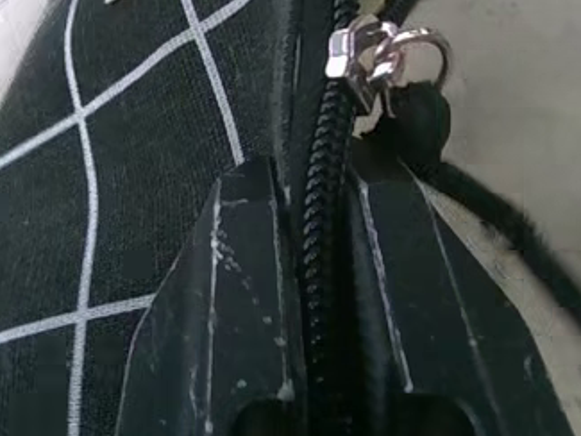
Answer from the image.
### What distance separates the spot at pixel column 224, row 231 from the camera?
70mm

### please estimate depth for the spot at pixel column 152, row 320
68mm

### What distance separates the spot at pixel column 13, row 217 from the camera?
141mm

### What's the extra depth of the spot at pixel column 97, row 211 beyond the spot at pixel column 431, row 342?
61mm

